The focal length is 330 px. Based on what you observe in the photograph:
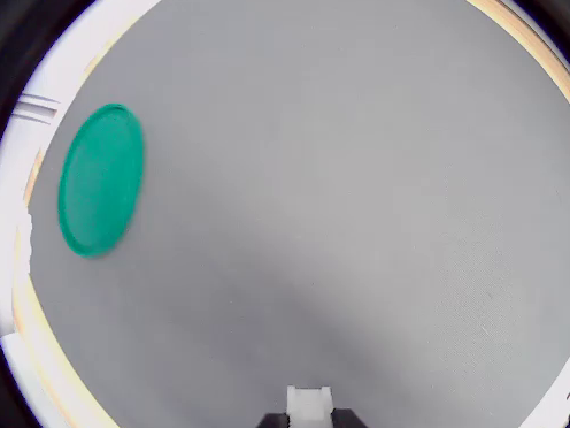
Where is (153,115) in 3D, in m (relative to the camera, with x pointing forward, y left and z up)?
(0.142, 0.068, 0.052)

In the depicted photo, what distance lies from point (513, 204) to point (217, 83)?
144 mm

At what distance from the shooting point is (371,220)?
118 millimetres

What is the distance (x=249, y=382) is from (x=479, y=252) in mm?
111

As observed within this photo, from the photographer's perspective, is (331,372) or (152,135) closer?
(331,372)

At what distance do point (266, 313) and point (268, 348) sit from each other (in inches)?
0.58

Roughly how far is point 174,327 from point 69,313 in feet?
0.326

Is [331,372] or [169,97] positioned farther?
[169,97]

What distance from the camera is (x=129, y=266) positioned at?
13.8 centimetres

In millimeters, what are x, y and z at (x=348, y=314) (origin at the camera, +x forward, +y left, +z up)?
(117, -24, -38)

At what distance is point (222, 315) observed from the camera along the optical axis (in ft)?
0.415

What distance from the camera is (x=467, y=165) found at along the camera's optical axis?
111 mm

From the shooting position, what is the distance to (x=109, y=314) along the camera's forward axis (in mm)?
140

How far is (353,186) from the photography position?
0.120m

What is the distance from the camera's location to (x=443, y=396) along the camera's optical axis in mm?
105

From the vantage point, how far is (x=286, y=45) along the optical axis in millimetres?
130

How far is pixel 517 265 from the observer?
0.338ft

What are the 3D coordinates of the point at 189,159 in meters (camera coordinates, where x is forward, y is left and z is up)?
(0.135, 0.042, 0.025)

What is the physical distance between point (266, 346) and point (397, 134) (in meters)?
0.100

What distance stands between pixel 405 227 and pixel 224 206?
0.070 metres
